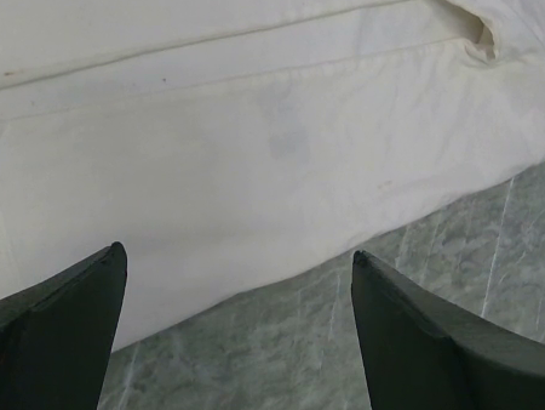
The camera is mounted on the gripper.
Depth check: which is nearer the camera, the surface at (164, 272) or the surface at (363, 377)?
The surface at (164, 272)
Depth check: which is nearer the camera, the surface at (126, 396) or the surface at (487, 90)?
The surface at (126, 396)
Depth check: which is nearer the camera, the surface at (179, 237) or the surface at (22, 92)?
The surface at (22, 92)
At what distance from the camera does the surface at (97, 118) appear, in inches?
10.3 inches
Estimate the distance that separates the surface at (487, 90) and the surface at (363, 377). Answer in inches.
10.1 inches
how far away is the surface at (179, 237) from the surface at (126, 396)
Answer in inches.
3.8 inches
What distance separates the surface at (164, 272) from the surface at (22, 92), in inches?
4.9 inches
